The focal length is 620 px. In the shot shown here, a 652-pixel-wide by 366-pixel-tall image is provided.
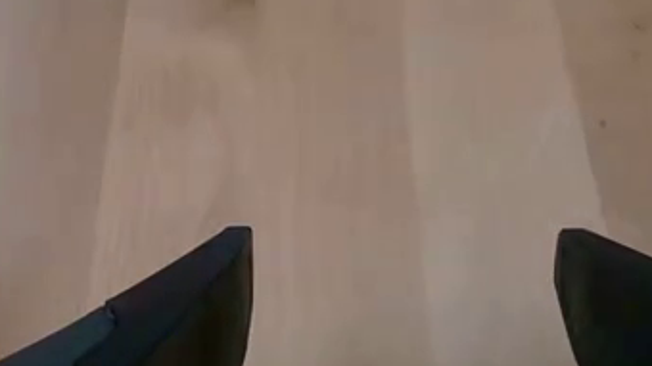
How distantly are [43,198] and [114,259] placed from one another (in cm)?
3.3

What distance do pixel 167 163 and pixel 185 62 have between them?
3.6 centimetres

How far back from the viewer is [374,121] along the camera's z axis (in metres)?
0.18

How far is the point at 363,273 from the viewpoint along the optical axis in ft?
0.54

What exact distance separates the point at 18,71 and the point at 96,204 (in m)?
0.06

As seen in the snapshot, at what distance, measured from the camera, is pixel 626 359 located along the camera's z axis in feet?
0.28

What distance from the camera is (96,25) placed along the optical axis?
0.21 m

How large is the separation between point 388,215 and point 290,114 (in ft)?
0.14

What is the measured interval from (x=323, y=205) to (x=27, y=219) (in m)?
0.09

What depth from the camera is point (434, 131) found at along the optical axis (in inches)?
6.85

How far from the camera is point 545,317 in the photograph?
150 mm

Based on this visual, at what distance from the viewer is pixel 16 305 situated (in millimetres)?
180

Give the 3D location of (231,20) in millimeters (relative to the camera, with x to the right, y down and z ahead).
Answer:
(-31, -54, 204)

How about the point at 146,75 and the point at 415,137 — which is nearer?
the point at 415,137

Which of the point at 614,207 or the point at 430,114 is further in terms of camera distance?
the point at 430,114

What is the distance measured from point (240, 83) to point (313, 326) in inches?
3.11

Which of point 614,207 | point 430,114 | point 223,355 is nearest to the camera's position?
point 223,355

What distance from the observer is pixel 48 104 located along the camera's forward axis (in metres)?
0.20

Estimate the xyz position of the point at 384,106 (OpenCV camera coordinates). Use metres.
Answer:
(0.017, -0.022, 0.180)

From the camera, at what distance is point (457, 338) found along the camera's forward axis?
0.499 feet

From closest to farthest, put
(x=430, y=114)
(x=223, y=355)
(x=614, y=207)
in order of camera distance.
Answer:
(x=223, y=355)
(x=614, y=207)
(x=430, y=114)

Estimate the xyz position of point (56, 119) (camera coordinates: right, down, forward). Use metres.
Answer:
(-0.087, -0.021, 0.203)

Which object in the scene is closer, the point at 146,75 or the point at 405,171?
the point at 405,171
